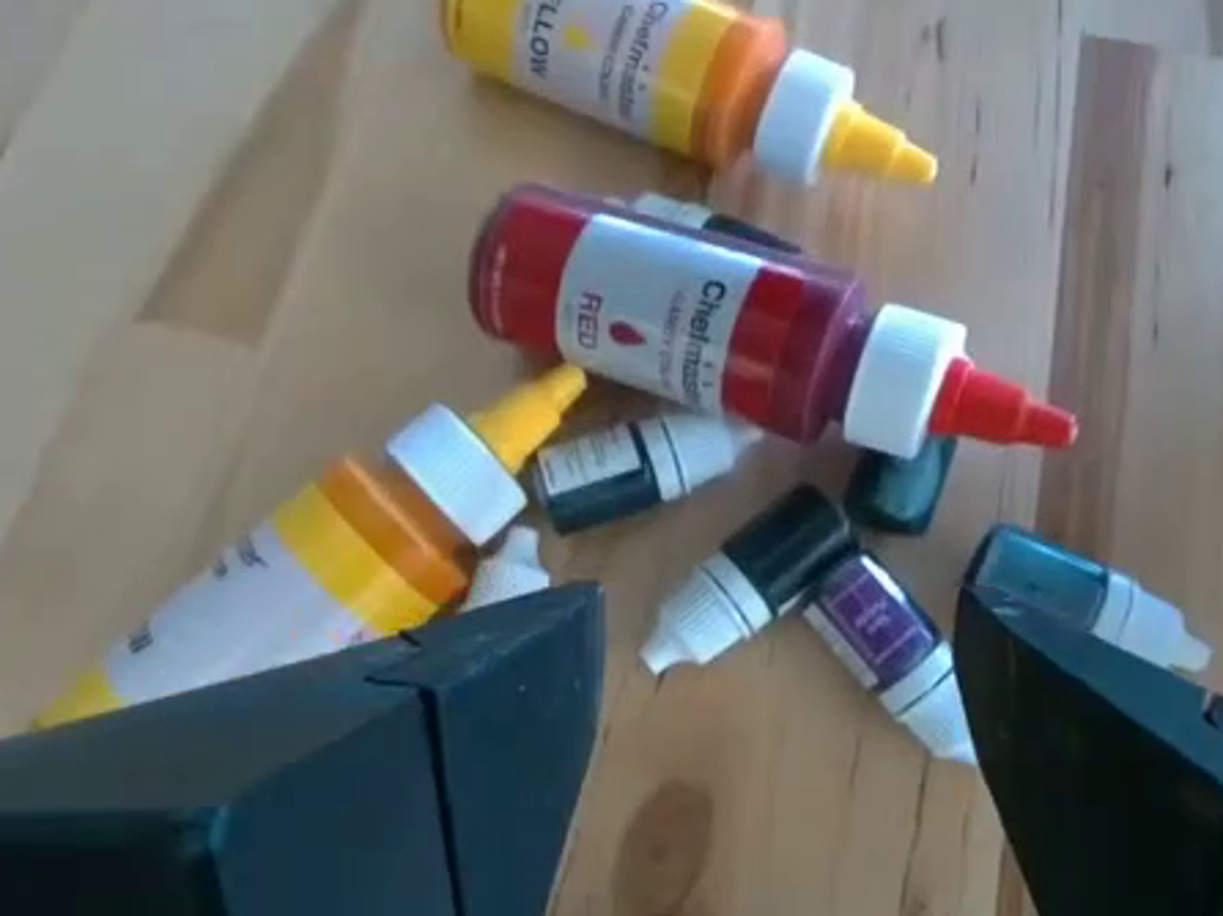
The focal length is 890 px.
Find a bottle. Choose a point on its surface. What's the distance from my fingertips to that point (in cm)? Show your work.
Where the fingertips would meet: at (791, 622), depth ≈ 10.9 cm
Bottle: at (700, 316), depth ≈ 16.6 cm
Forward = object depth - fingertip depth = 16.6 - 10.9 = 5.7 cm
Right of the fingertips ≈ -1.1 cm
Down from the fingertips ≈ -4.7 cm
Straight-line distance = √(forward² + right² + down²) = √(5.7² + (-1.1)² + (-4.7)²) = 7.5 cm
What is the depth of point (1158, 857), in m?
0.067
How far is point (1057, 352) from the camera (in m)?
0.209
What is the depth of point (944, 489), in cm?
19.8
